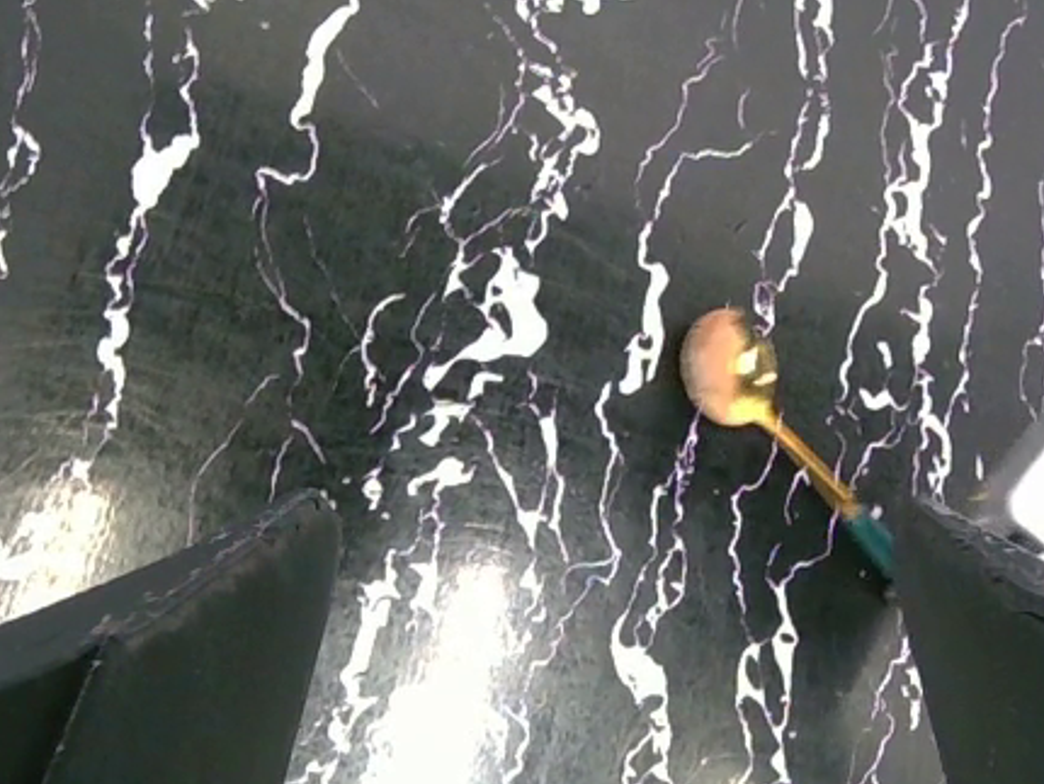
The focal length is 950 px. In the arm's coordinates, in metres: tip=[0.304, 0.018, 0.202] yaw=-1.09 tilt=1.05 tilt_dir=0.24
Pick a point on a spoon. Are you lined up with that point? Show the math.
Spoon: at (729, 360)
Going straight down, the gripper lands at: (413, 515)
Error right in the image ~ 0.110 m
Error up in the image ~ 0.059 m
Image right, in the arm's axes = (cos(yaw), sin(yaw)) = (cos(-1.09), sin(-1.09)) = (0.462, -0.887)
Image up, in the arm's axes = (-sin(yaw), cos(yaw)) = (0.887, 0.462)
Move = error right * image right + error up * image up = 0.110 * (0.462, -0.887) + 0.059 * (0.887, 0.462) = (0.103, -0.070) m
Goal = tip + move = (0.304, 0.018) + (0.103, -0.070) = (0.407, -0.052) m
Length of the move = sqrt(0.103**2 + (-0.070)**2) = 0.125 m
Lined up (within 0.02 m)? 0.125 >= 0.02, so no
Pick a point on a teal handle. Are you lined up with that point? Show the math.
Teal handle: at (867, 530)
Going straight down, the gripper lands at: (413, 515)
Error right in the image ~ 0.187 m
Error up in the image ~ -0.004 m
Image right, in the arm's axes = (cos(yaw), sin(yaw)) = (cos(-1.09), sin(-1.09)) = (0.462, -0.887)
Image up, in the arm's axes = (-sin(yaw), cos(yaw)) = (0.887, 0.462)
Move = error right * image right + error up * image up = 0.187 * (0.462, -0.887) + (-0.004) * (0.887, 0.462) = (0.083, -0.168) m
Goal = tip + move = (0.304, 0.018) + (0.083, -0.168) = (0.387, -0.150) m
Length of the move = sqrt(0.083**2 + (-0.168)**2) = 0.187 m
Lined up (within 0.02 m)? 0.187 >= 0.02, so no
